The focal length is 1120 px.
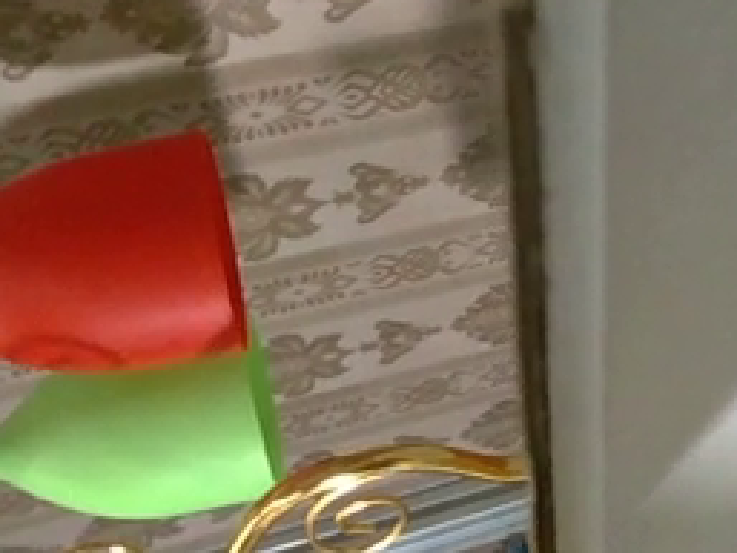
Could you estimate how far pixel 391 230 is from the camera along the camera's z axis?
62.6cm

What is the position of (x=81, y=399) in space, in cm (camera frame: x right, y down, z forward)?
(-10.8, 4.7, 45.7)

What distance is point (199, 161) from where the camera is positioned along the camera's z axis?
403 millimetres

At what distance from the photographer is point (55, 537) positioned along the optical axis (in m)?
0.796

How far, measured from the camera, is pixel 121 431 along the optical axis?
0.453 m

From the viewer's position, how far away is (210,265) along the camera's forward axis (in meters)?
0.391

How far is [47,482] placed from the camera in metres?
0.472

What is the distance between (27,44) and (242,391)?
17.0 cm

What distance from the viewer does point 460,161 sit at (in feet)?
1.947

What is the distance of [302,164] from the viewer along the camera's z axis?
0.571 m

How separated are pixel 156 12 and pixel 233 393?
0.534ft

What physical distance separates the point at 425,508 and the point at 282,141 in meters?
0.400

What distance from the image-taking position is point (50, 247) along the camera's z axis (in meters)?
0.396

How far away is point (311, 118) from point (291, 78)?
0.028m

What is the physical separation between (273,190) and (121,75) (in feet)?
0.346

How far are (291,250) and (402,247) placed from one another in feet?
0.208

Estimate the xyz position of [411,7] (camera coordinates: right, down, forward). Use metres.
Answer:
(0.020, -0.122, 0.506)

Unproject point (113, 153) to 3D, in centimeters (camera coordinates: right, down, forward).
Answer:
(-8.8, -4.4, 41.4)
